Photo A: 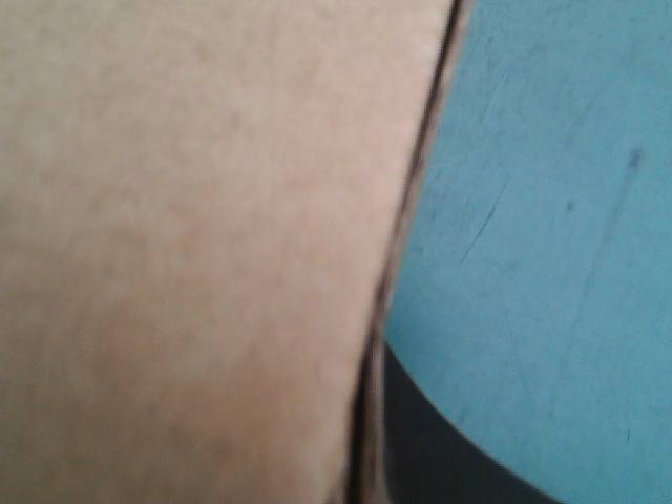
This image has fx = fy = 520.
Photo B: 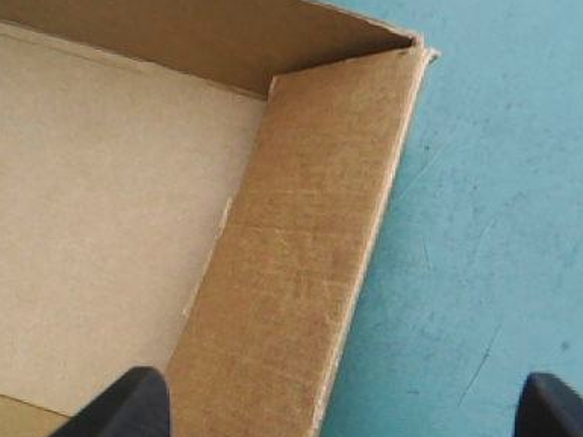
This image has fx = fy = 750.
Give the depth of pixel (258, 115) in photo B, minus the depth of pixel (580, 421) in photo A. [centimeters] 14.1 centimeters
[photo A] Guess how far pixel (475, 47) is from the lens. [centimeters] 24.0 centimeters
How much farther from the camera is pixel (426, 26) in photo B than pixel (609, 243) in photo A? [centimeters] 16.0 centimeters
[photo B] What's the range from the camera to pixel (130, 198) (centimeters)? 36.2 centimeters
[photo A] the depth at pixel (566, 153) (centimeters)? 23.6 centimeters
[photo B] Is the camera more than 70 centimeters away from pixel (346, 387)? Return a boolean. false
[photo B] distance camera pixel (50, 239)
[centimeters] 35.8 centimeters
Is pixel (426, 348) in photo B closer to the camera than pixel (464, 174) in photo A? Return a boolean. false
